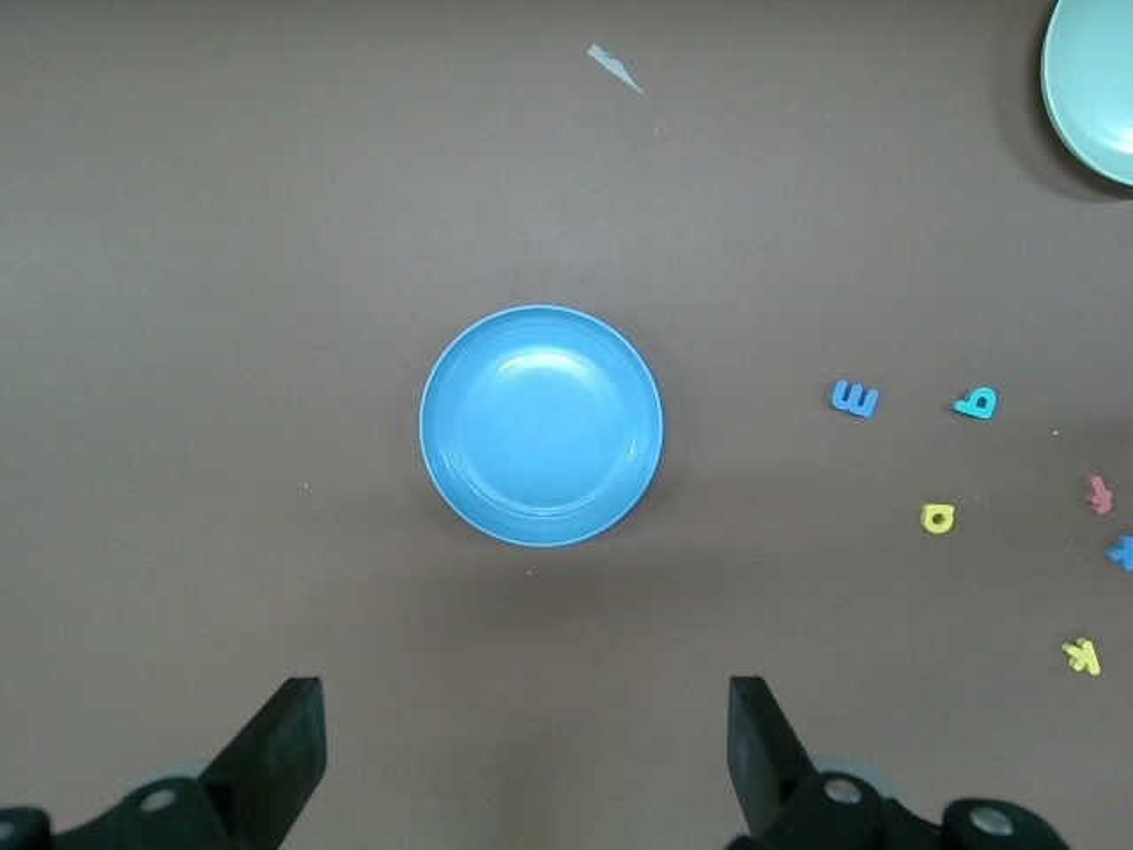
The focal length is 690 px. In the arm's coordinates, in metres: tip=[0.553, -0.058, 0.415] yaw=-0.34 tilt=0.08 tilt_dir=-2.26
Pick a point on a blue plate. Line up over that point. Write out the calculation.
Blue plate: at (542, 425)
Going straight down, the gripper lands at: (573, 427)
Offset right in the image ≈ -0.026 m
Offset up in the image ≈ 0.001 m
Image right, in the arm's axes = (cos(yaw), sin(yaw)) = (cos(-0.34), sin(-0.34)) = (0.943, -0.333)
Image up, in the arm's axes = (-sin(yaw), cos(yaw)) = (0.333, 0.943)
Move = offset right × image right + offset up × image up = -0.026 × (0.943, -0.333) + 0.001 × (0.333, 0.943) = (-0.024, 0.010) m
Target = tip + move = (0.553, -0.058) + (-0.024, 0.010) = (0.529, -0.048) m
Length of the move = √((-0.024)² + 0.010²) = 0.026 m
Lined up already (within 0.02 m)? 0.026 ≥ 0.02, so no
